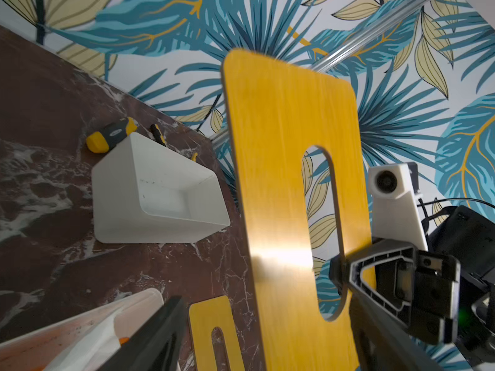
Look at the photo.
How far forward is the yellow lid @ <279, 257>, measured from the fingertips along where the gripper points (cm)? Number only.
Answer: 2.3
